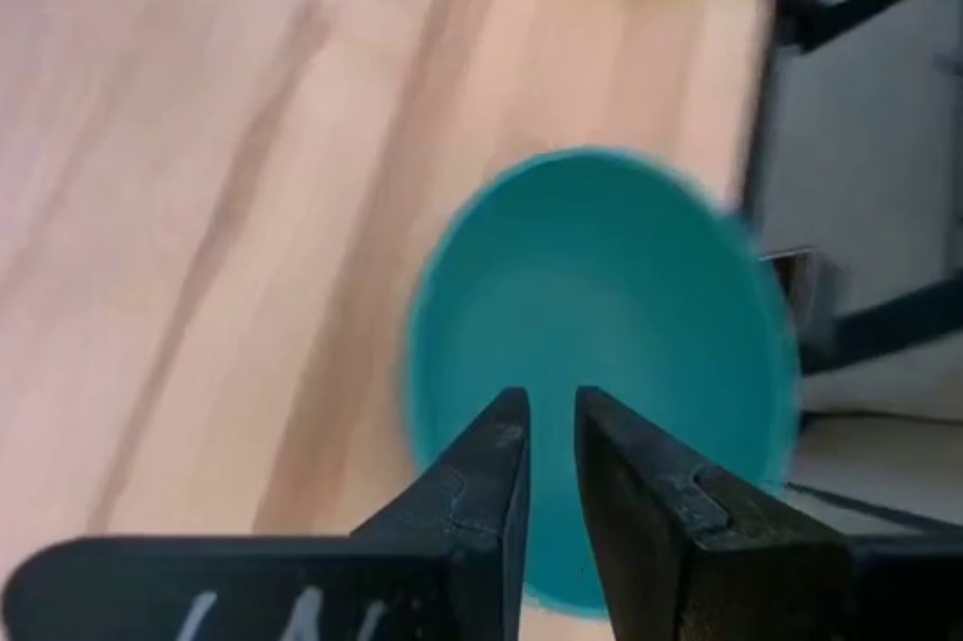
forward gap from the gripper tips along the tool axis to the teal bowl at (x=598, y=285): 139 millimeters
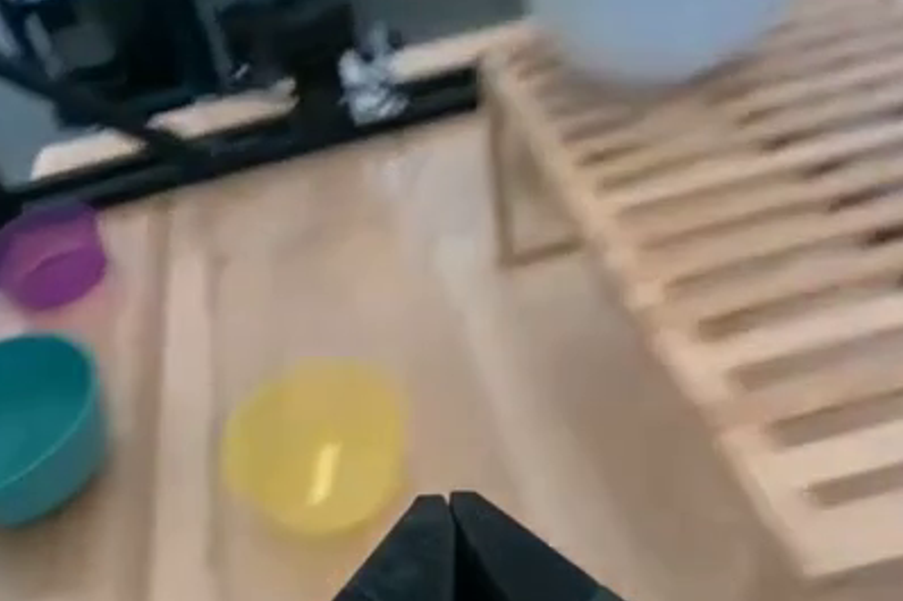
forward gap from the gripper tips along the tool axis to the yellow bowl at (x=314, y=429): 361 millimeters
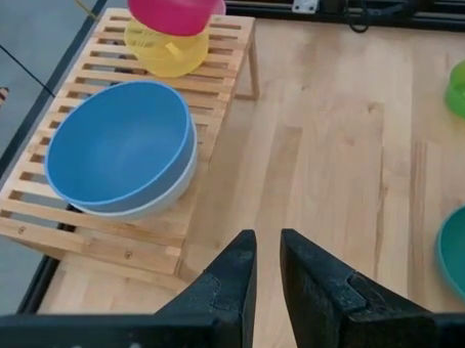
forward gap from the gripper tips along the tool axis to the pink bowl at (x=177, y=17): 351 millimeters
